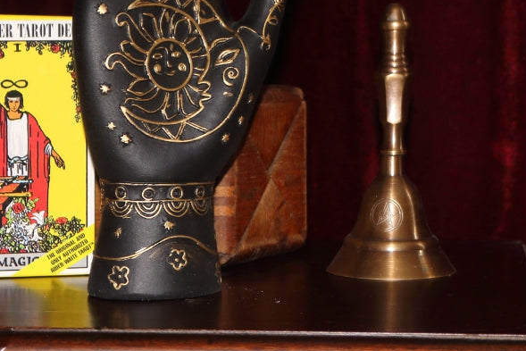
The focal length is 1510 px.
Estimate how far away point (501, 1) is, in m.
0.849
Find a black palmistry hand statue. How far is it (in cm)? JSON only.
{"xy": [162, 41], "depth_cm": 67.2}
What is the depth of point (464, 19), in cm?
85.1
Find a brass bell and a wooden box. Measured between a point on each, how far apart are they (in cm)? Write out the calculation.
Brass bell: at (392, 191), depth ≈ 72.4 cm
Wooden box: at (263, 183), depth ≈ 75.9 cm
Offset in the image plane ≈ 6.4 cm
Depth offset = 75.9 - 72.4 = 3.5 cm
Total distance = sqrt(offset in the image plane^2 + depth offset^2) = sqrt(6.4^2 + 3.5^2) = 7.3 cm
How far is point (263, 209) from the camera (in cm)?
75.8
